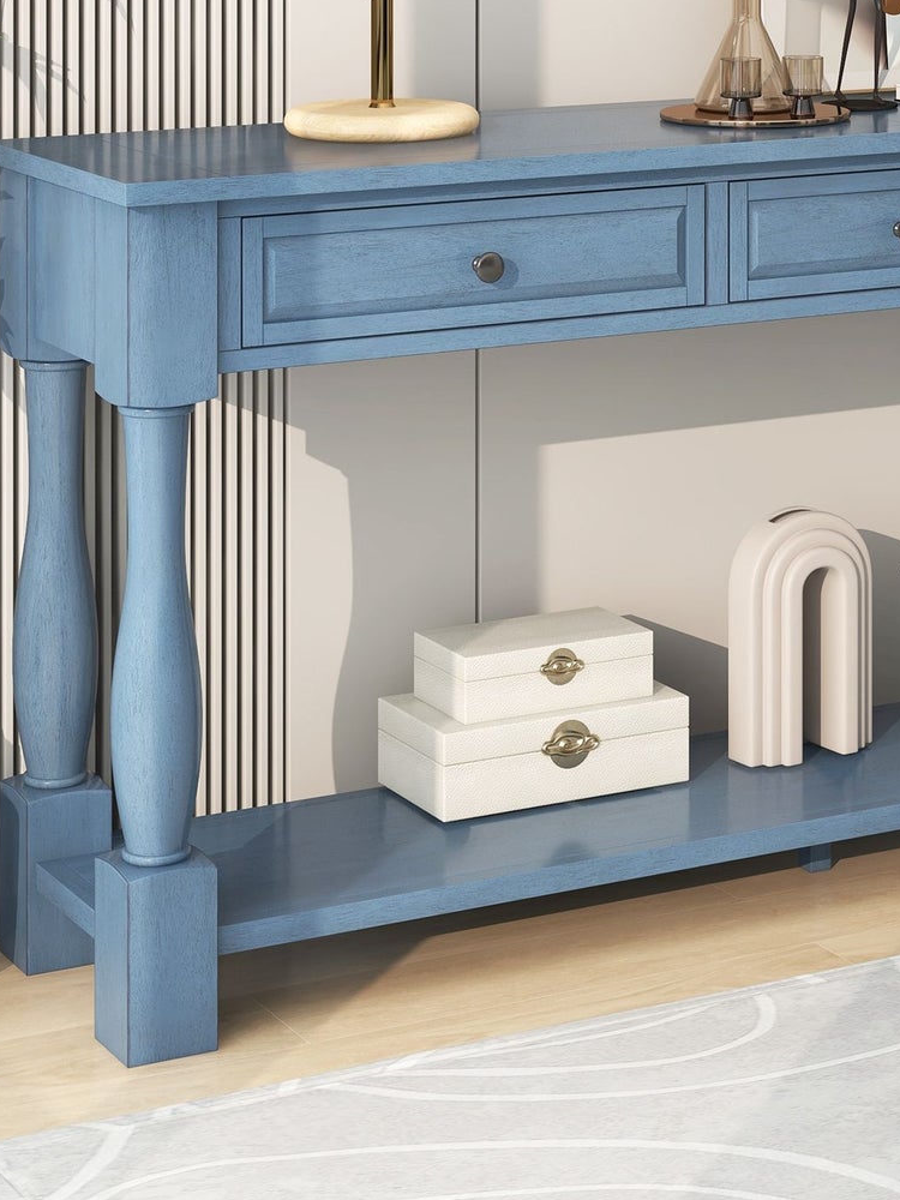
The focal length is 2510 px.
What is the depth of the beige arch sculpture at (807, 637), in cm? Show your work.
Edge pixels: (800, 509), (800, 764)
True size ≈ 31.5 cm
Apparent size = 764 - 509 = 255 px
Distance = focal length × true size / apparent size = 2510 × 31.5 / 255 = 310.1 cm
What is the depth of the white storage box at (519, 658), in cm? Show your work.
Edge pixels: (414, 682), (652, 649)
True size ≈ 28.6 cm
Apparent size = √((652 - 414)² + (682 - 649)²) = 240 px
Distance = focal length × true size / apparent size = 2510 × 28.6 / 240 = 299.1 cm
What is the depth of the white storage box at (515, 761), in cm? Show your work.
Edge pixels: (378, 761), (689, 747)
True size ≈ 36.8 cm
Apparent size = √((689 - 378)² + (761 - 747)²) = 311 px
Distance = focal length × true size / apparent size = 2510 × 36.8 / 311 = 297.0 cm
